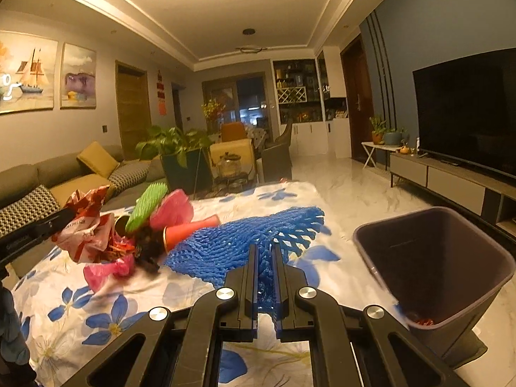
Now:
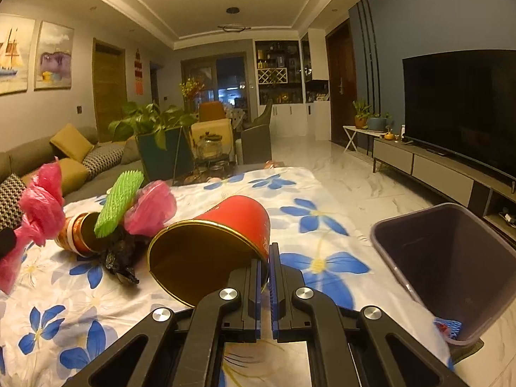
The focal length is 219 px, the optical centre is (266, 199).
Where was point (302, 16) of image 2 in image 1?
[316, 34]
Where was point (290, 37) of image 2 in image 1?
[306, 56]
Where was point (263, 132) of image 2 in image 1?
[282, 151]
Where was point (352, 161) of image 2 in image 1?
[371, 177]
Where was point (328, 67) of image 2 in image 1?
[345, 84]
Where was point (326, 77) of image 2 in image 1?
[344, 94]
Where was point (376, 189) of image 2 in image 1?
[393, 203]
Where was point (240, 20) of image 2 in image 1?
[256, 41]
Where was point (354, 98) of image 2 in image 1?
[371, 114]
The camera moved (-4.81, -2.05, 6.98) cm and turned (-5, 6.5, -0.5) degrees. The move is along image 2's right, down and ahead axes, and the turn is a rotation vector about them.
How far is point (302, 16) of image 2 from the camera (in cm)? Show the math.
In image 1: (316, 34)
Lens distortion: too large to triangulate
Estimated depth ≈ 306.3 cm
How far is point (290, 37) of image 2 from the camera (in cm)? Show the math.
In image 1: (306, 56)
Lens distortion: too large to triangulate
Estimated depth ≈ 395.7 cm
